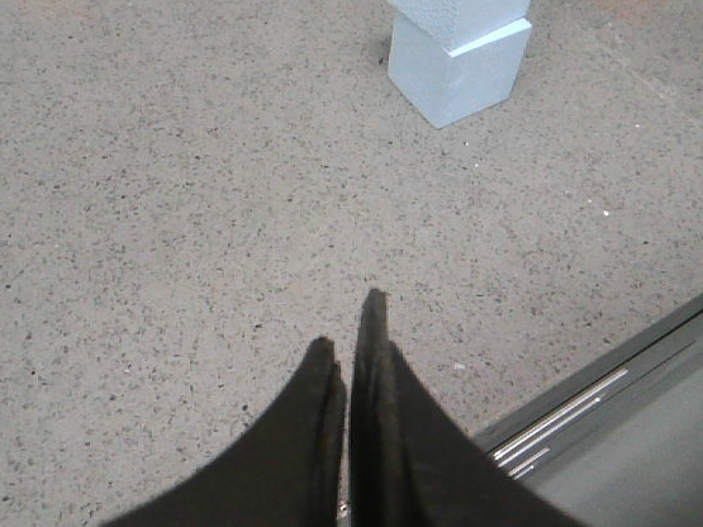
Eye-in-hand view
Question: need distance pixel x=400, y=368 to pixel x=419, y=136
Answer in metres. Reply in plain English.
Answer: The real-world distance between pixel x=400, y=368 and pixel x=419, y=136 is approximately 0.311 metres.

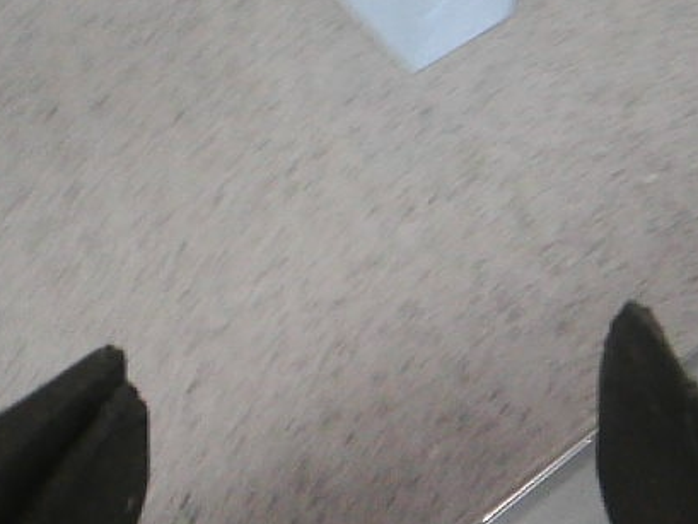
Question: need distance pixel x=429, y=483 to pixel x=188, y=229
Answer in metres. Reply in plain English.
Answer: The real-world distance between pixel x=429, y=483 and pixel x=188, y=229 is approximately 0.140 metres.

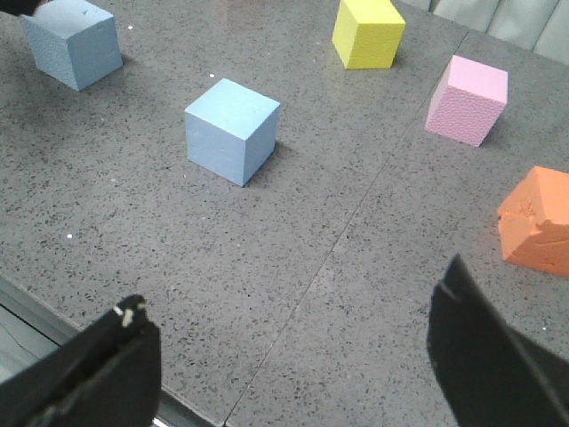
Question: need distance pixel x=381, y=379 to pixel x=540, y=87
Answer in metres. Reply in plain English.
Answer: The real-world distance between pixel x=381, y=379 and pixel x=540, y=87 is approximately 0.466 metres.

